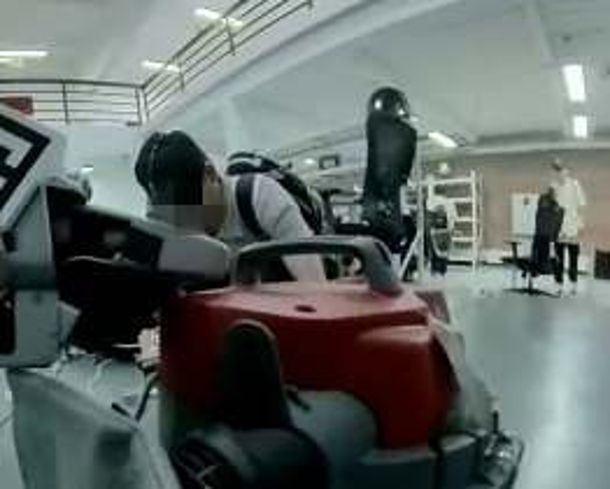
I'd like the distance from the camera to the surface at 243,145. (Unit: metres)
4.850 m.
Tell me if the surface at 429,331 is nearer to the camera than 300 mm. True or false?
True.
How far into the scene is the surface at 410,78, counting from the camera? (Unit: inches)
189.8 in.
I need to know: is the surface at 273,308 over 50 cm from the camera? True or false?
False.
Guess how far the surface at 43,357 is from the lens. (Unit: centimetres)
16.9 cm.
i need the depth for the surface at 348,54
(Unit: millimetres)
4018 mm.
